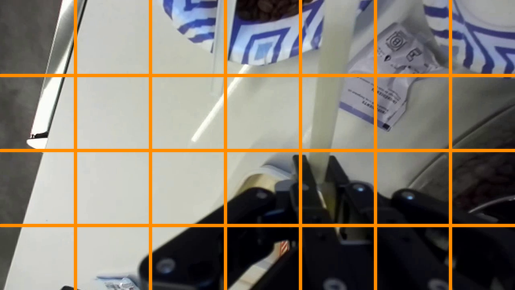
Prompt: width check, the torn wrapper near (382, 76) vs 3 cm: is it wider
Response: yes

